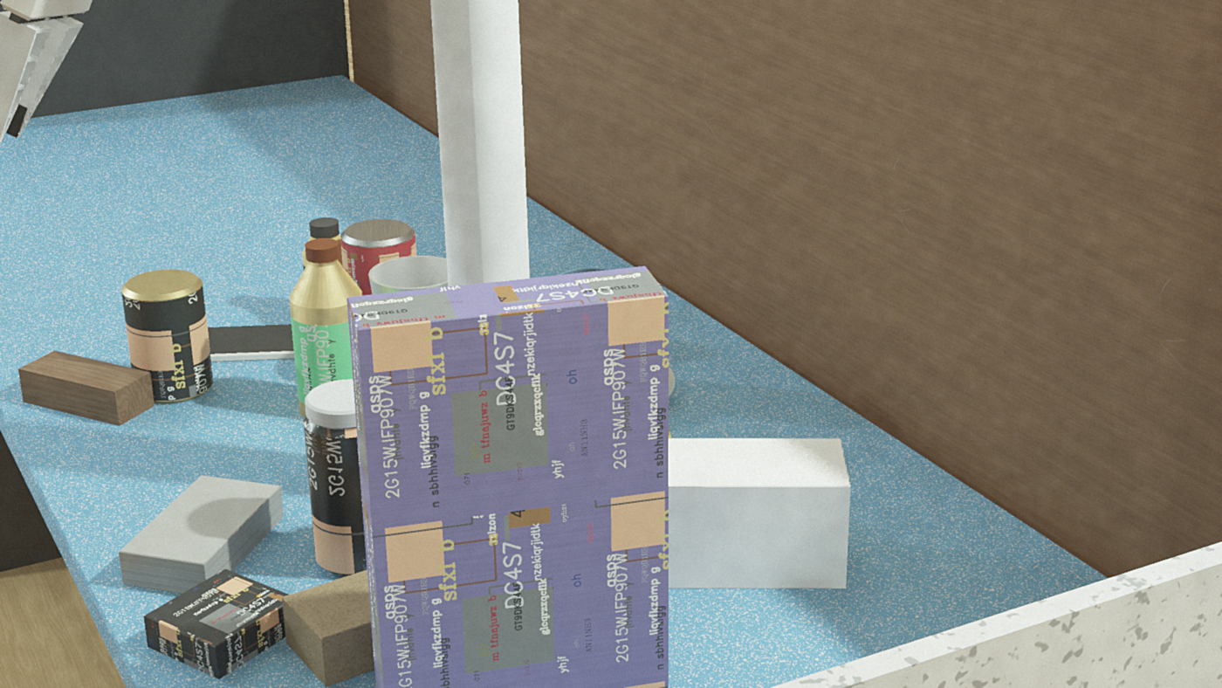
the box at pixel (217, 623), width
Tell me briefly.
Answer: roughly 0.3 ft
how long the block at pixel (86, 388) in real life
Tell me briefly.
Answer: Approximately 0.4 ft.
Could a parallel gripper set to 0.2 ft close around the can at pixel (168, 333)?
Answer: No.
how long is the can at pixel (168, 333) actually, not in the image
Tell me briefly.
Answer: Looks like 0.4 ft.
Based on this photo, what's the distance between the block at pixel (86, 388) and the box at pixel (217, 623)? Tell me briefly.
Answer: Best guess: 1.5 ft.
If I'm looking through this camera, how far away is the can at pixel (168, 333)? Tell me briefly.
Answer: The depth is 5.5 ft.
